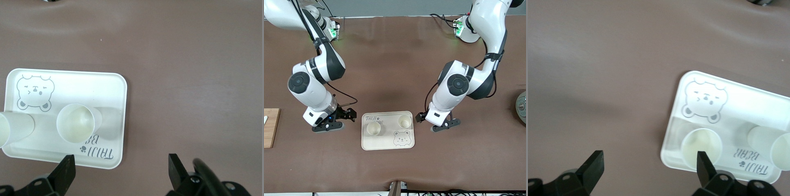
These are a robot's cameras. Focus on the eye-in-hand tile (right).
The gripper's remaining advance to be level with the bear-side cup at (701, 145) is 18.6 centimeters.
The left/right displacement of the bear-side cup at (701, 145) relative to the tool tip is 10.3 centimeters to the right.
